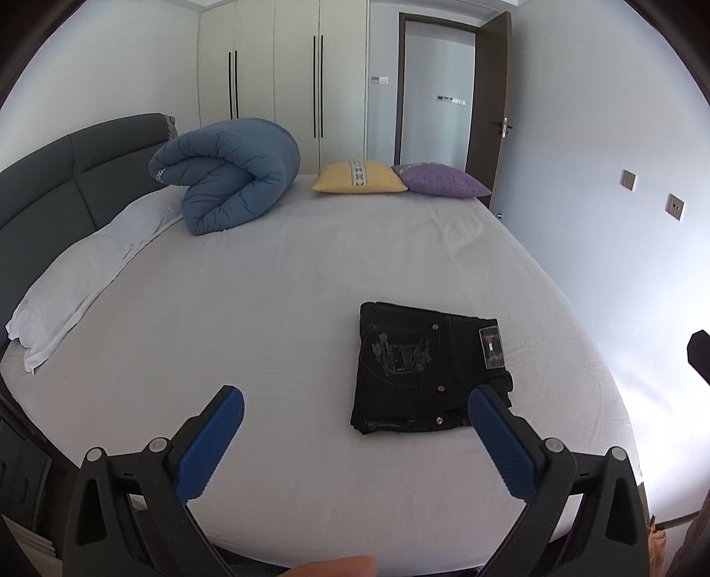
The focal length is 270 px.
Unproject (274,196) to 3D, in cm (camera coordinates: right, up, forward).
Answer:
(-28.7, 38.8, 89.6)

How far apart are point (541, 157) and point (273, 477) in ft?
6.45

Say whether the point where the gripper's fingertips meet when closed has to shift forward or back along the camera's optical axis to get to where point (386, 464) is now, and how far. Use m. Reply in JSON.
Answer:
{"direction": "forward", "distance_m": 0.183}

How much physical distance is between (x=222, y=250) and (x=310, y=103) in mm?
1538

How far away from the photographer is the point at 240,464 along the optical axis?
305 millimetres

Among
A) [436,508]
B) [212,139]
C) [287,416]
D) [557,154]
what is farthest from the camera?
[557,154]

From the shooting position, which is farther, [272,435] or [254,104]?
[254,104]

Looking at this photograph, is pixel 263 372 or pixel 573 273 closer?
pixel 263 372

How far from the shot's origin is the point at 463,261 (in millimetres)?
688

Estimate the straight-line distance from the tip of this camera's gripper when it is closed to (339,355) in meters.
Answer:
0.33

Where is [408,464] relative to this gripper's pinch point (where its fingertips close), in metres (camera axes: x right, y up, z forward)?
(0.072, -0.177, 0.181)

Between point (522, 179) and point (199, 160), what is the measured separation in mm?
1885

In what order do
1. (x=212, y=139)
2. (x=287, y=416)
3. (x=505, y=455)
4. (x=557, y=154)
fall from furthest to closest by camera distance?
(x=557, y=154) > (x=212, y=139) > (x=287, y=416) > (x=505, y=455)

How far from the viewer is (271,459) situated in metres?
0.32

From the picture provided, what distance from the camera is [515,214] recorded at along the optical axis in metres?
1.64

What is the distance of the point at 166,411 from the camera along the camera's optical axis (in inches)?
13.77

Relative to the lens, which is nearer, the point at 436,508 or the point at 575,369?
the point at 436,508

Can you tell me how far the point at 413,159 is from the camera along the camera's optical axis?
7.929 ft

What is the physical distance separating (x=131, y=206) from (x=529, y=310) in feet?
4.56

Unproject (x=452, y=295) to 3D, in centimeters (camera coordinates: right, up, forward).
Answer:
(21.5, 2.1, 57.6)

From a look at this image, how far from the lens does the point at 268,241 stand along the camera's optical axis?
2.530 ft

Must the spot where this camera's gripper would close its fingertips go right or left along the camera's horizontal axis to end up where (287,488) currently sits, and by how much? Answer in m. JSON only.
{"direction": "left", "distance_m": 0.087}

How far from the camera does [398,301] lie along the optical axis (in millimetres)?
560

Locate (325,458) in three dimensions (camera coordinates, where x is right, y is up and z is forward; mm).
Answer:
(-39, -205, 322)

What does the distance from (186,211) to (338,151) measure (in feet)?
4.59

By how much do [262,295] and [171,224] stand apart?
730 mm

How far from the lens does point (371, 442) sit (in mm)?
339
